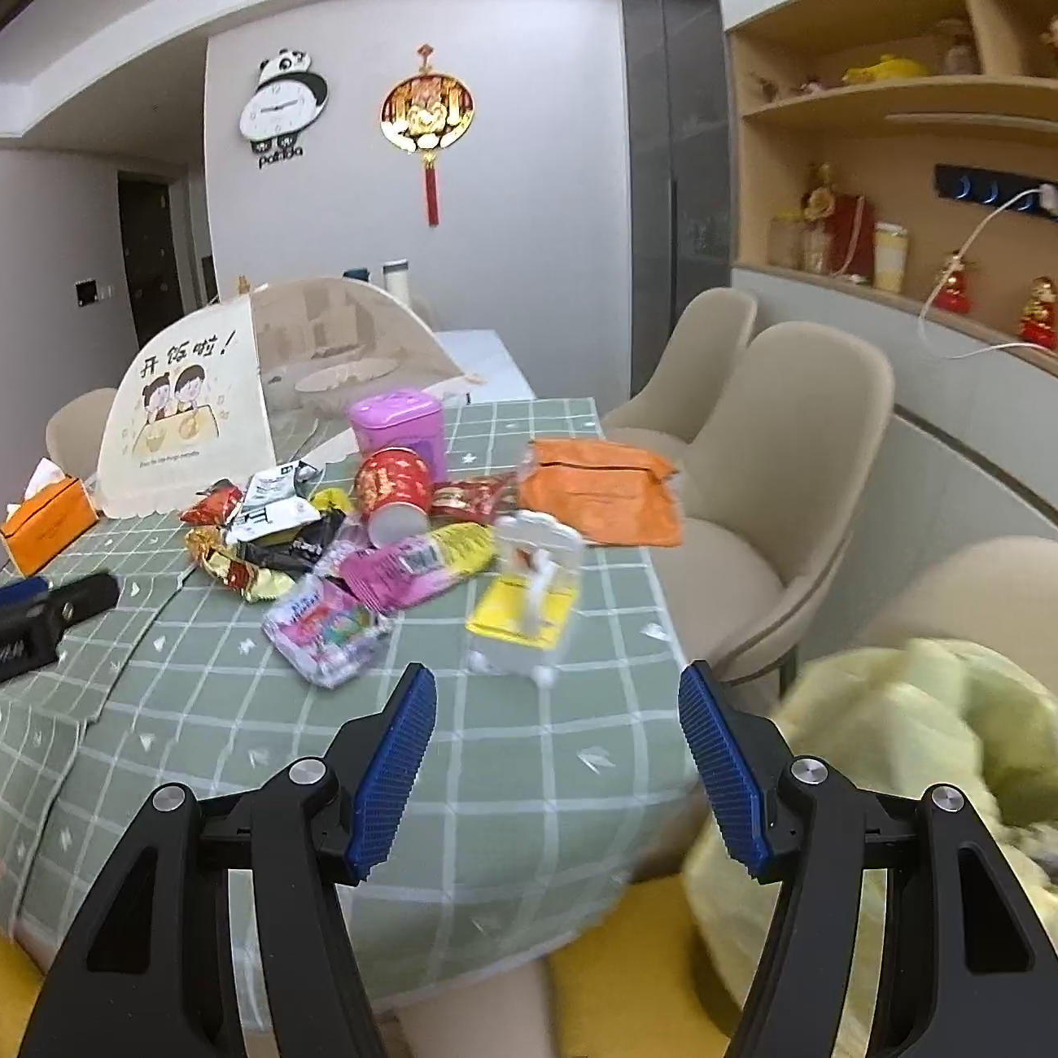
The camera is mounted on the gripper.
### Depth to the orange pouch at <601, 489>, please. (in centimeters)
About 42.9 cm

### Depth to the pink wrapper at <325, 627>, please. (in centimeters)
About 32.3 cm

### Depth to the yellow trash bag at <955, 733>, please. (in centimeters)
About 16.7 cm

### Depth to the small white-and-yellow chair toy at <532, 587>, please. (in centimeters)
About 28.0 cm

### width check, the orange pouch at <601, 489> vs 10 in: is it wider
No

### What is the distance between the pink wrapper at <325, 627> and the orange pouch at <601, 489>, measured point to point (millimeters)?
About 250 mm

